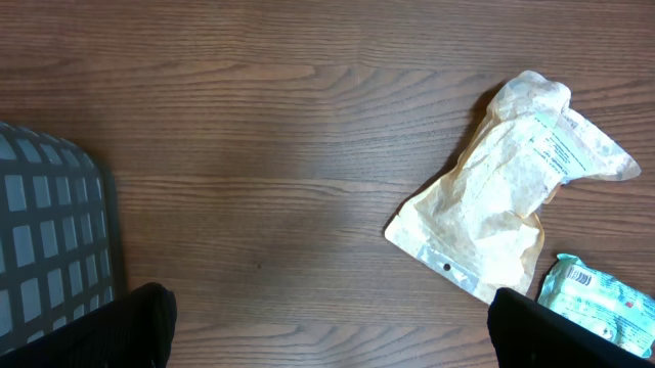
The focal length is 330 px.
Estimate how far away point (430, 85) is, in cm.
36.2
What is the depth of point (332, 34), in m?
0.358
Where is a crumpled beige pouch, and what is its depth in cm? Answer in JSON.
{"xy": [507, 194], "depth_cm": 32.7}
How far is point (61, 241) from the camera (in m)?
0.252
